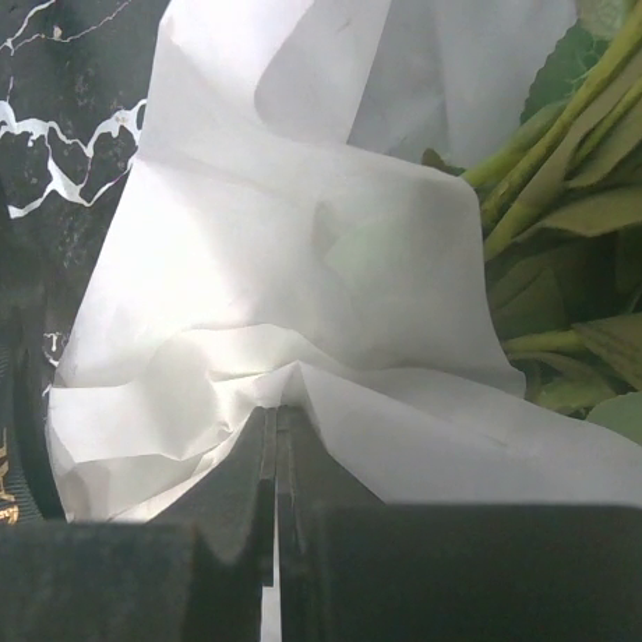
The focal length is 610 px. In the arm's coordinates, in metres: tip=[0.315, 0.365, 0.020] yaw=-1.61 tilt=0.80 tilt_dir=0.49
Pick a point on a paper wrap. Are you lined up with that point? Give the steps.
Paper wrap: at (285, 289)
Where the gripper would land, going straight down: (293, 410)
Offset right in the image ≈ 0.008 m
Offset up in the image ≈ 0.033 m
Image right, in the arm's axes = (cos(yaw), sin(yaw)) = (cos(-1.61), sin(-1.61)) = (-0.039, -0.999)
Image up, in the arm's axes = (-sin(yaw), cos(yaw)) = (0.999, -0.039)
Move = offset right × image right + offset up × image up = 0.008 × (-0.039, -0.999) + 0.033 × (0.999, -0.039) = (0.033, -0.009) m
New position = tip + move = (0.315, 0.365) + (0.033, -0.009) = (0.348, 0.356) m
Length of the move = √(0.033² + (-0.009)²) = 0.034 m
Lined up (within 0.02 m)? 0.034 ≥ 0.02, so no
